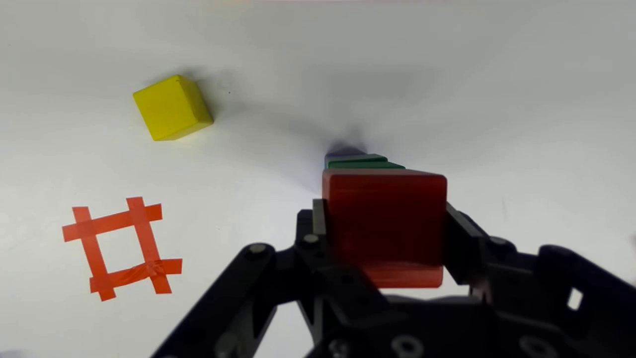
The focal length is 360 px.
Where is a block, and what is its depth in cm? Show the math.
Location: (173, 108)
Endpoints: (144, 120), (201, 95)
Apparent size = sqrt((201 - 144)^2 + (120 - 95)^2) = 62 px
Physical size ≈ 5.9 cm
Distance = focal length * physical size / apparent size = 360 * 5.9 / 62 = 34.3 cm
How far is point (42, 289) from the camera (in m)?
0.41
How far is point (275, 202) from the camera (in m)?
0.40
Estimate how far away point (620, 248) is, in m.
0.41
